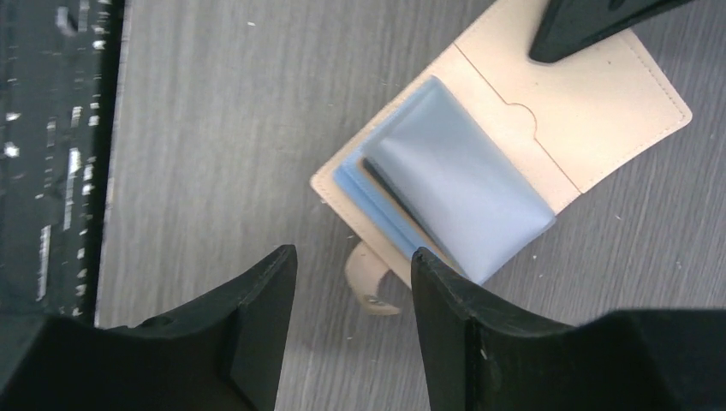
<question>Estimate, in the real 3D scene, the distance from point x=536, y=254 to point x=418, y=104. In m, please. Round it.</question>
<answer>0.11</answer>
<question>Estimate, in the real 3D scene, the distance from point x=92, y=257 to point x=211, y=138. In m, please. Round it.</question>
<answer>0.09</answer>
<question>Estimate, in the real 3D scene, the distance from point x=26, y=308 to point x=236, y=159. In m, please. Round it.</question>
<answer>0.13</answer>
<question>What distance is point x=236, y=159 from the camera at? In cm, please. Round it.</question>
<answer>19</answer>
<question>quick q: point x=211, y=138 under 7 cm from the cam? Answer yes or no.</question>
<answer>no</answer>
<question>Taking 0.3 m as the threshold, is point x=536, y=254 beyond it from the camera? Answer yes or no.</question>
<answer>no</answer>
